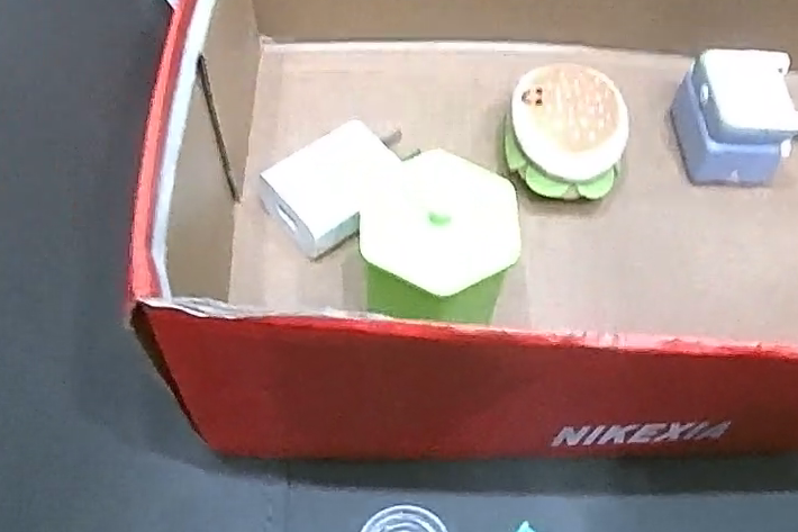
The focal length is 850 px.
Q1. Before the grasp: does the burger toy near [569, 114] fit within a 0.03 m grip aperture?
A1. No

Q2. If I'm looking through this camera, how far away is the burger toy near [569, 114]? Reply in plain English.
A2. Depth: 0.32 m.

